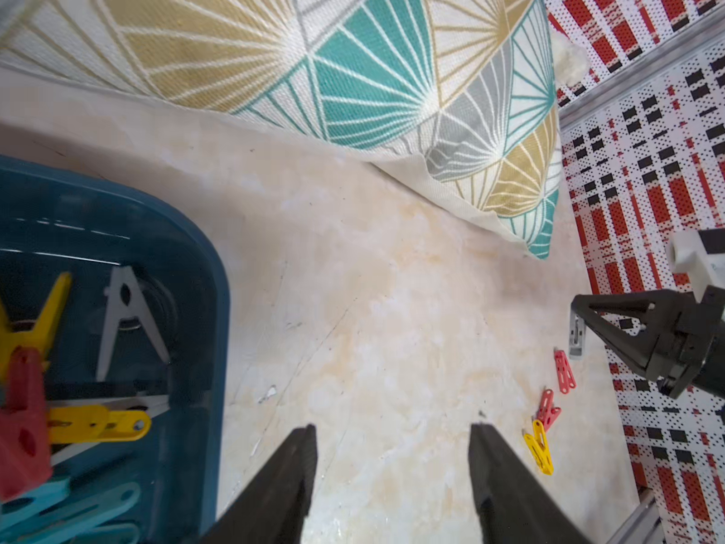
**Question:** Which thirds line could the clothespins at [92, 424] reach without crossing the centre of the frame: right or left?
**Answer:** left

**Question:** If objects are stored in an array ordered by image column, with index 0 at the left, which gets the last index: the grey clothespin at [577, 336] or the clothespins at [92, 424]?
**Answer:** the grey clothespin

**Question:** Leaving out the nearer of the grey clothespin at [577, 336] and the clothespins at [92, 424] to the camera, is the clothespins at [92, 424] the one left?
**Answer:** no

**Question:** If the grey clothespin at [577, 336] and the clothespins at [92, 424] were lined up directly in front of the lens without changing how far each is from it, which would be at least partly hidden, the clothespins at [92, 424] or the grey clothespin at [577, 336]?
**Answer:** the grey clothespin

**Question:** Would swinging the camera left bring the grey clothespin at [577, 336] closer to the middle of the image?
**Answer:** no

